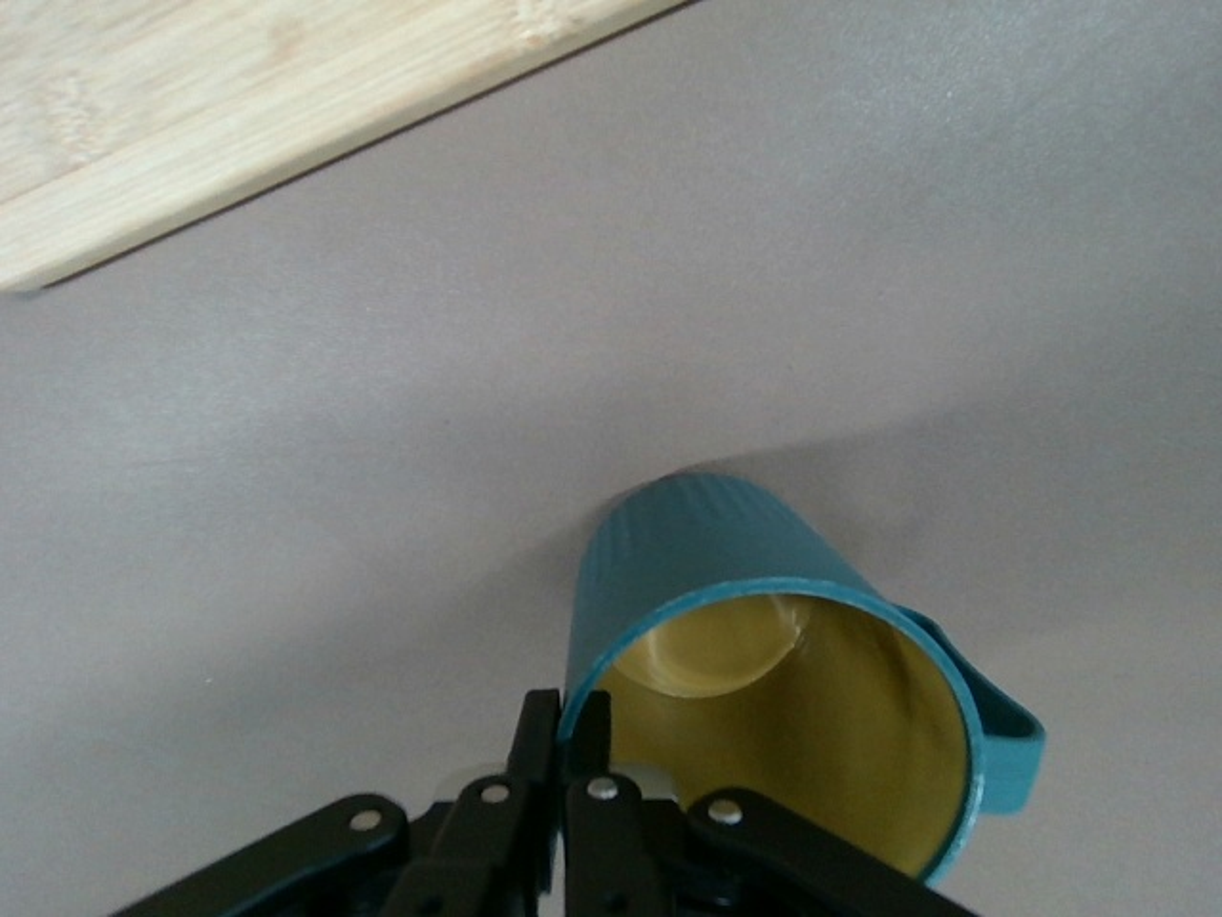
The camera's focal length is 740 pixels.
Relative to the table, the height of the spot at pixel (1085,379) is 0.0 centimeters.
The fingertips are 8.0 centimeters off the table.
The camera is 22.1 centimeters above the table.
